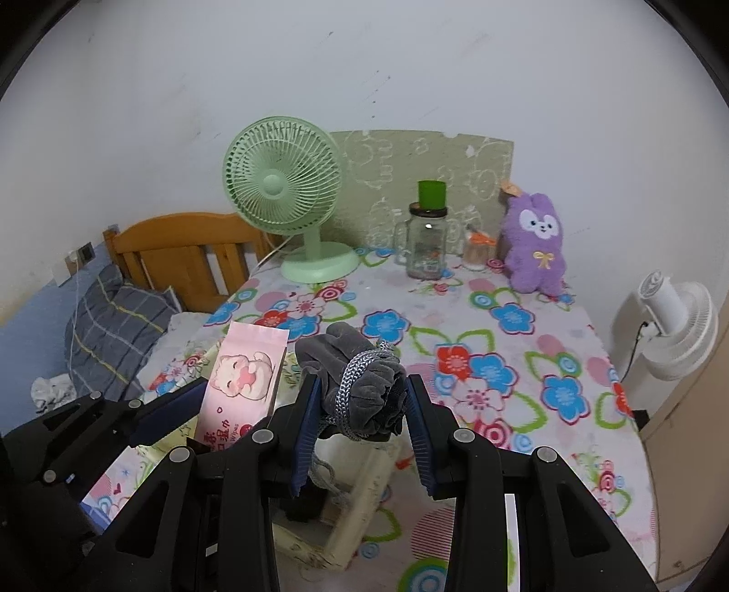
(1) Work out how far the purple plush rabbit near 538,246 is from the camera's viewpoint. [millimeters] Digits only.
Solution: 453
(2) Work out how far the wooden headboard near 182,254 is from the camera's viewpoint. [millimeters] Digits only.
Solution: 797
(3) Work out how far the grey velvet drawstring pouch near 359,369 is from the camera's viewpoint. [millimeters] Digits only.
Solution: 110
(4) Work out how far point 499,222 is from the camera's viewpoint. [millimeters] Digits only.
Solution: 565
